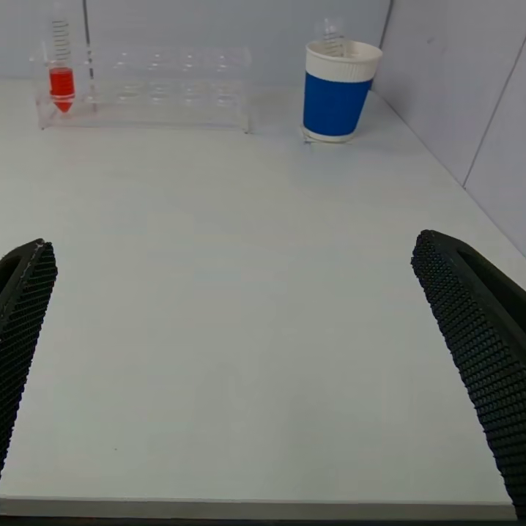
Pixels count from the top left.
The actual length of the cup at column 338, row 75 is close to 10.8 cm.
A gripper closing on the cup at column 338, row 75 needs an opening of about 6.3 cm.
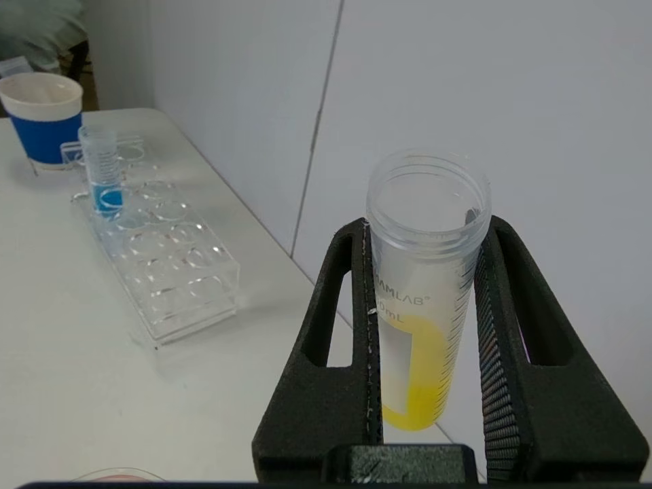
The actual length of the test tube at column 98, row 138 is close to 9.8 cm.
